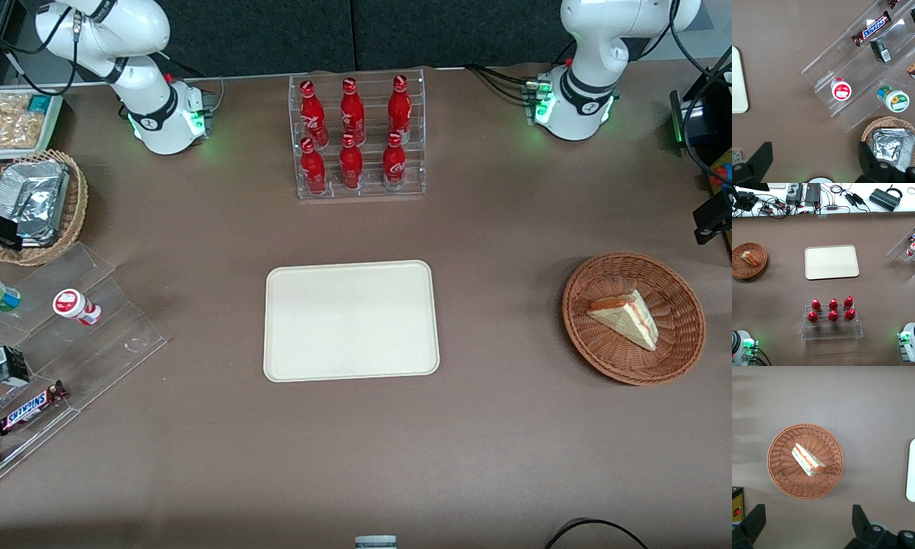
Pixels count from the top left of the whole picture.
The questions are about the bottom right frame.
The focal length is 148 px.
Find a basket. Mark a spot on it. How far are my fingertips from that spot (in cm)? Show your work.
Where the fingertips would meet: at (810, 507), depth ≈ 16.3 cm
Basket: at (780, 476), depth ≈ 59.8 cm
Ahead = object depth - fingertip depth = 59.8 - 16.3 = 43.5 cm
Right of the fingertips ≈ -15.3 cm
Down from the fingertips ≈ 1.7 cm
Straight-line distance = sqrt(ahead^2 + right^2 + down^2) = sqrt(43.5^2 + (-15.3)^2 + 1.7^2) = 46.1 cm
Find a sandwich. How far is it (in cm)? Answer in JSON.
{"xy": [808, 460], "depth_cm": 50.5}
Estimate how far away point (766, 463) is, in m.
0.62
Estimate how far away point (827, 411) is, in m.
0.58
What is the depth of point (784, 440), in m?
0.58
